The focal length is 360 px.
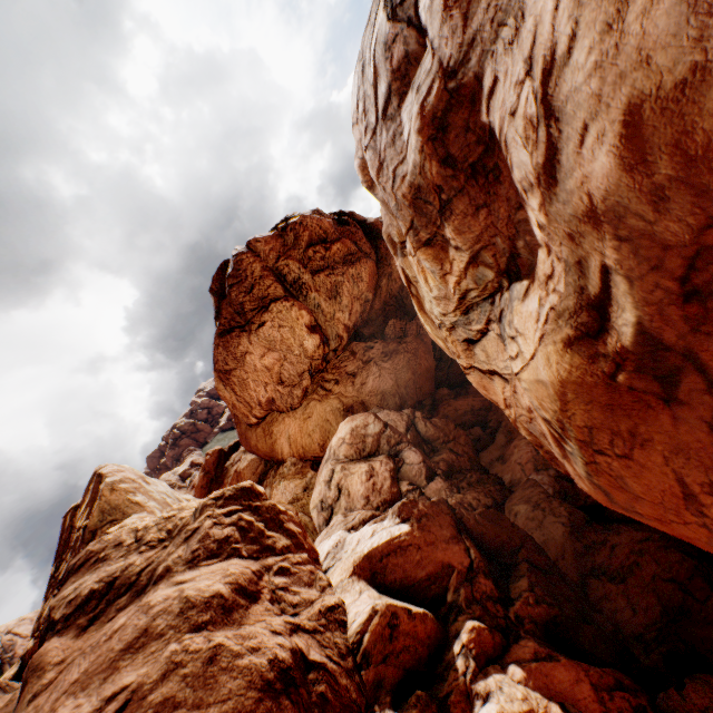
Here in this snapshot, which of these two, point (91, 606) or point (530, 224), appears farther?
point (91, 606)

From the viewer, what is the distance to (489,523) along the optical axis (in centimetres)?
1861

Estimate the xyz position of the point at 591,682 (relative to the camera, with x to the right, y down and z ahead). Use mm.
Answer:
(7637, 10612, 11609)

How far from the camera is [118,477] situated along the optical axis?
1225 inches

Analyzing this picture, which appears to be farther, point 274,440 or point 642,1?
point 274,440

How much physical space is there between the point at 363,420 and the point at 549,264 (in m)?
23.4

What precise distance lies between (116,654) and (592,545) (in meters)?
22.7

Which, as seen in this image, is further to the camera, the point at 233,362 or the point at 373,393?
the point at 373,393

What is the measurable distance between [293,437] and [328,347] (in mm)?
10232

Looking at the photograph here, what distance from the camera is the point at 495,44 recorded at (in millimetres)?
7117

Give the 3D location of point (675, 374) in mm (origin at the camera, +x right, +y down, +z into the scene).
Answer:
(5575, 321, 6227)

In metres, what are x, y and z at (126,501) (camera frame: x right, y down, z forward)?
(-19.32, 12.21, 29.94)

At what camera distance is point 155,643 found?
39.0ft

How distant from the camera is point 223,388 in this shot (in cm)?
3578

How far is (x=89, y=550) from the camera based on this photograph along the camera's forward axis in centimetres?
1819

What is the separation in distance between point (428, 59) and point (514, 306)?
22.4 ft

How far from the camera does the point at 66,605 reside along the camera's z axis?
15.3 m

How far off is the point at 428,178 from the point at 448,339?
7.53 meters

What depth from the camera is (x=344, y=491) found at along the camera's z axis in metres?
27.3

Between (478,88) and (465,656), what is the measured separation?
17224mm

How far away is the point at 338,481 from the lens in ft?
90.9

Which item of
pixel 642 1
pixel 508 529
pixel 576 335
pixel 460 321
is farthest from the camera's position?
pixel 508 529

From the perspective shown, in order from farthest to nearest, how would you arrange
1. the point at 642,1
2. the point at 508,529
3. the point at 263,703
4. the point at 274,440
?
the point at 274,440
the point at 508,529
the point at 263,703
the point at 642,1
